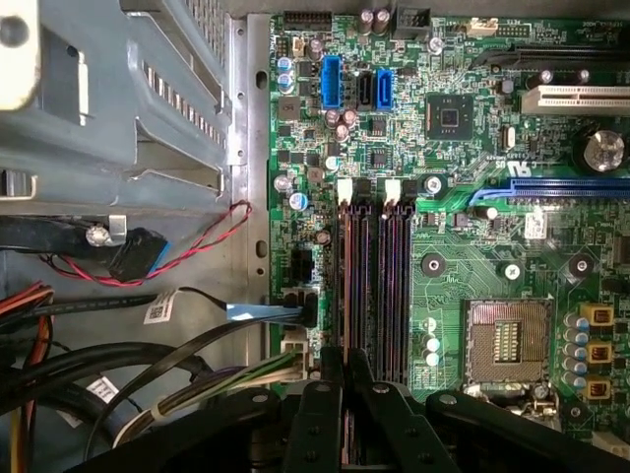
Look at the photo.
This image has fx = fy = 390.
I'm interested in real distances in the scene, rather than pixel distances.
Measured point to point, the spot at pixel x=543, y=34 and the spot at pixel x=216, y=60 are 15.6cm apart.
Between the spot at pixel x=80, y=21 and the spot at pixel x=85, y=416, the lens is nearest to the spot at pixel x=80, y=21.
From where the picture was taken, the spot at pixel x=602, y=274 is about 19.5cm away.
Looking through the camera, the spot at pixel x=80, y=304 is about 19.5cm away.
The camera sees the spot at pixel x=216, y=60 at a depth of 16.0cm.
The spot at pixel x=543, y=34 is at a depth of 18.6cm.
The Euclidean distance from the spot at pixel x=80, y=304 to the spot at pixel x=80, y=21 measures 17.0cm.
